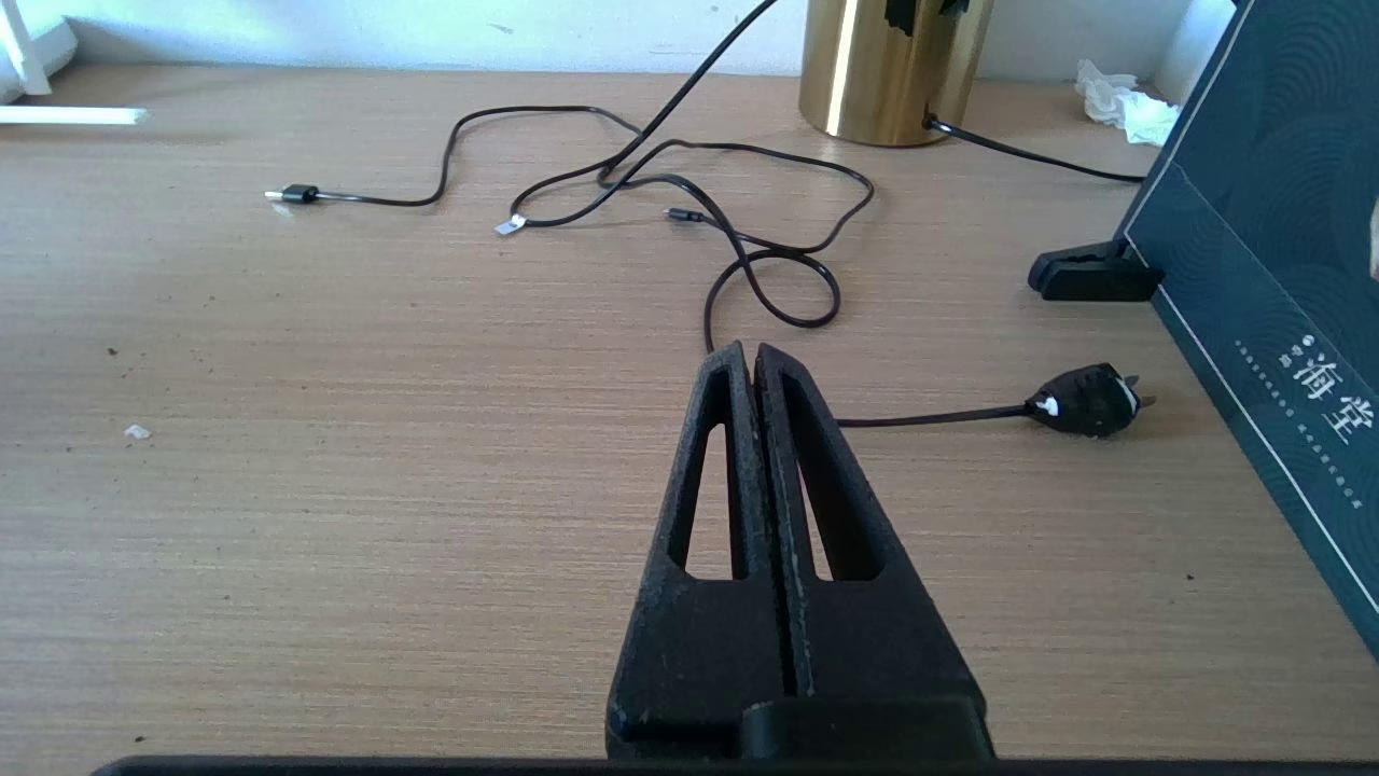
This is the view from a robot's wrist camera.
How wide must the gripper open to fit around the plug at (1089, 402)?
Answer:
3.3 centimetres.
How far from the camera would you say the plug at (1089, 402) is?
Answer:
31.2 centimetres.
